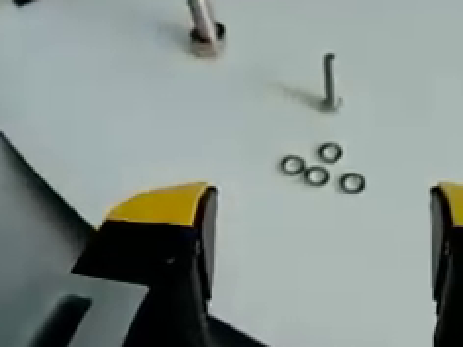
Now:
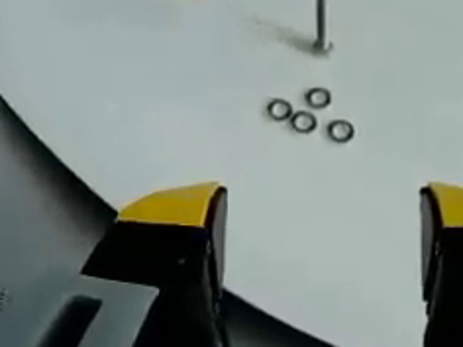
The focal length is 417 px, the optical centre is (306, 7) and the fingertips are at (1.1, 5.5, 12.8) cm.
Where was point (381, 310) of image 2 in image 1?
out of view
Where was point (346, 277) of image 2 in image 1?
[360, 319]
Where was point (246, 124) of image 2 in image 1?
[260, 179]
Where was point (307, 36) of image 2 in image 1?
[315, 94]
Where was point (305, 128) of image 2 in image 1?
[317, 182]
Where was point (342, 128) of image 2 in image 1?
[354, 181]
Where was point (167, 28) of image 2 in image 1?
[178, 90]
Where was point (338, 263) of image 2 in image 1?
[352, 307]
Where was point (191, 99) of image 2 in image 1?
[206, 157]
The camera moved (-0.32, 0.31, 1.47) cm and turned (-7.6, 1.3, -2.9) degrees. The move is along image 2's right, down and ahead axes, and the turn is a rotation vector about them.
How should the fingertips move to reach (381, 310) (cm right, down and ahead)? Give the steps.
In image 1: out of view, so can't triangulate
Depth by eye ≈ 19.3 cm
Right of the camera ≈ 4.4 cm
Down from the camera ≈ 17.8 cm
From the fingertips = (right, down, depth) − fingertips = (4.4, 17.8, 19.3) − (1.1, 5.5, 12.8) = (3.3, 12.3, 6.5) cm
Is that point where the fingertips would close? no
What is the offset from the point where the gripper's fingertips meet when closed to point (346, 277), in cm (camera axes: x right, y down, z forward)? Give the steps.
In image 1: (360, 319)
Lens distortion: too large to triangulate
Depth by eye ≈ 21.0 cm
Right of the camera ≈ 2.4 cm
Down from the camera ≈ 16.1 cm
From the fingertips = (right, down, depth) − fingertips = (2.4, 16.1, 21.0) − (1.1, 5.5, 12.8) = (1.3, 10.6, 8.2) cm
Is that point where the fingertips would close? no
